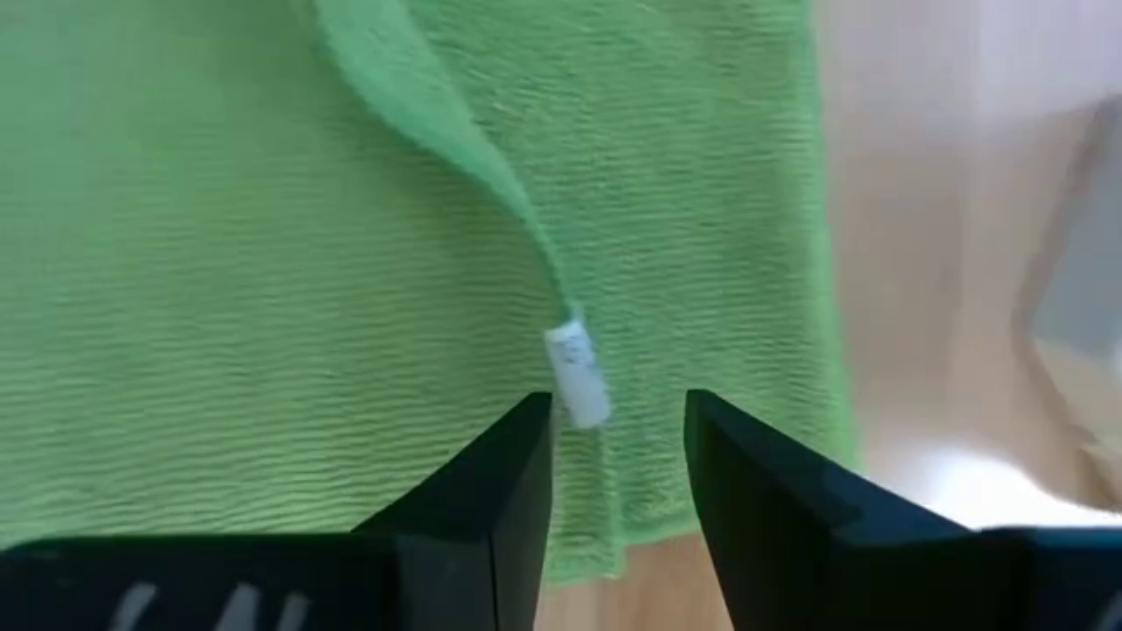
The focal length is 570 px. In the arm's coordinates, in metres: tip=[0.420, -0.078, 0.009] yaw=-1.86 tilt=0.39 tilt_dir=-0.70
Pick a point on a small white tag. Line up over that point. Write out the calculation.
Small white tag: at (575, 372)
Where the gripper would land: (610, 409)
Offset right in the image ≈ -0.007 m
Offset up in the image ≈ 0.007 m
Image right, in the arm's axes = (cos(yaw), sin(yaw)) = (cos(-1.86), sin(-1.86)) = (-0.285, -0.958)
Image up, in the arm's axes = (-sin(yaw), cos(yaw)) = (0.958, -0.285)
Move = offset right * image right + offset up * image up = -0.007 * (-0.285, -0.958) + 0.007 * (0.958, -0.285) = (0.009, 0.005) m
New position = tip + move = (0.420, -0.078) + (0.009, 0.005) = (0.429, -0.073) m
Distance to move = sqrt(0.009^2 + 0.005^2) = 0.010 m
Lined up already (within 0.02 m)? 0.010 < 0.02, so yes
